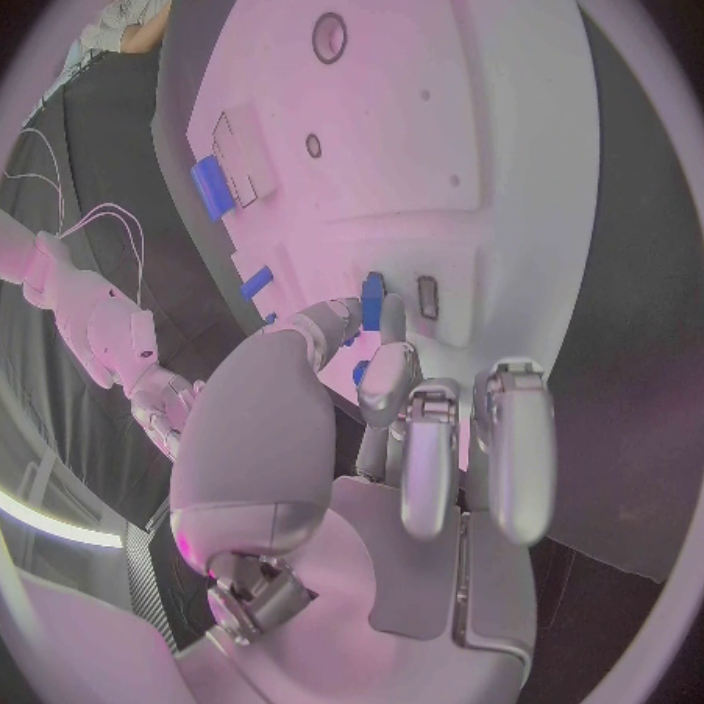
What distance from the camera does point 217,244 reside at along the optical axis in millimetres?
361

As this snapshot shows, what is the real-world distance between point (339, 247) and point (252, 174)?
90 mm

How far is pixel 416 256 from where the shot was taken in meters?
0.109

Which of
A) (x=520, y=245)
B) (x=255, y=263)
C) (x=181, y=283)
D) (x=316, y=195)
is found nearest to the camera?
(x=520, y=245)

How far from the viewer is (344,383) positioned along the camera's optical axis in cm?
31.6

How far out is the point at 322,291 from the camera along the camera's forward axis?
0.658ft

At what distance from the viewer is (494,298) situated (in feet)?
0.313

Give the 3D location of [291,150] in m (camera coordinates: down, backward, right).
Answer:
(-0.113, -0.118, -0.042)

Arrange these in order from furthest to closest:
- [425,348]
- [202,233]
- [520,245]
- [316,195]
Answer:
[202,233]
[425,348]
[316,195]
[520,245]

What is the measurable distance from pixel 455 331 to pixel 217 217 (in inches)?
10.42

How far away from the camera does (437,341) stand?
141 mm

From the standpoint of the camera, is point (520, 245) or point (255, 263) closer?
point (520, 245)

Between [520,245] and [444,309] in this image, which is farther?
[444,309]

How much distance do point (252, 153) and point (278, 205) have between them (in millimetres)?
44

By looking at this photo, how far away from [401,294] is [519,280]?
6.9 centimetres

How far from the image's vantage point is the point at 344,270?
0.518 ft

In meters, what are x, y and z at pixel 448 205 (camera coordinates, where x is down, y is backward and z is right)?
(-0.052, -0.080, 0.043)

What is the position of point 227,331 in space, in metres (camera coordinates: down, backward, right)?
(-0.101, -1.111, -0.735)

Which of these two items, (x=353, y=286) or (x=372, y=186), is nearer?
(x=372, y=186)

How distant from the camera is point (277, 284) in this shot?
239 millimetres

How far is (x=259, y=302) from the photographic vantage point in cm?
31.4

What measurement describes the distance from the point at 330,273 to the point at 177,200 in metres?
0.554
